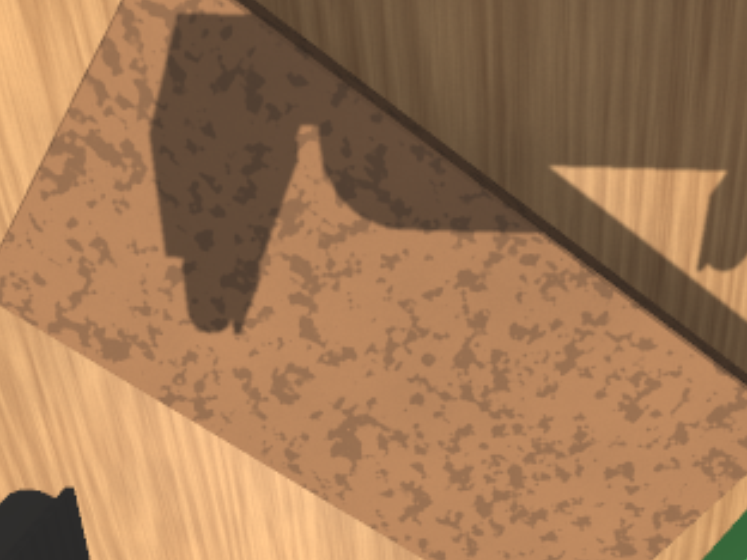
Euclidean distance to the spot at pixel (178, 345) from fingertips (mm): 79
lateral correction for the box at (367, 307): left
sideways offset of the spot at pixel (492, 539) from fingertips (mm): 16 to the right
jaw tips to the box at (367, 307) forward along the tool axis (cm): 5
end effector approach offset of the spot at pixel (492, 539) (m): 0.05
